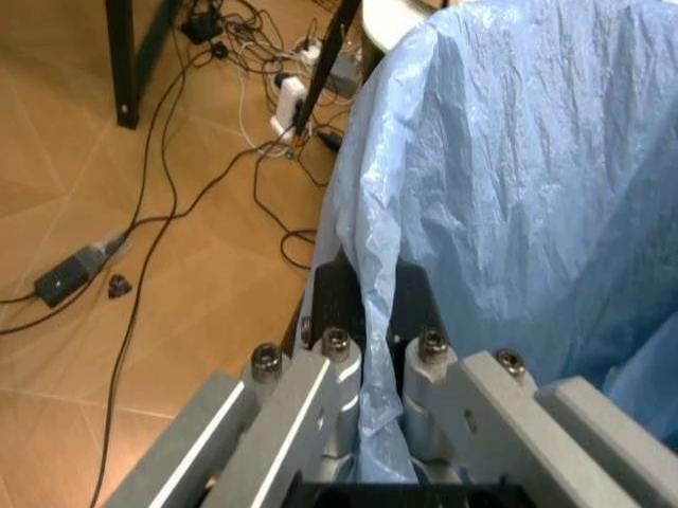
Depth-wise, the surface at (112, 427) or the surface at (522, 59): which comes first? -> the surface at (522, 59)
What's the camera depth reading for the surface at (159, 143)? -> about 110.7 cm
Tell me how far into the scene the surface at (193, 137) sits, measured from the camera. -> about 117.2 cm
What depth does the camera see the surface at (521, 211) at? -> about 15.5 cm
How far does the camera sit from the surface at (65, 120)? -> about 101.9 cm
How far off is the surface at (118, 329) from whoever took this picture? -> about 81.6 cm
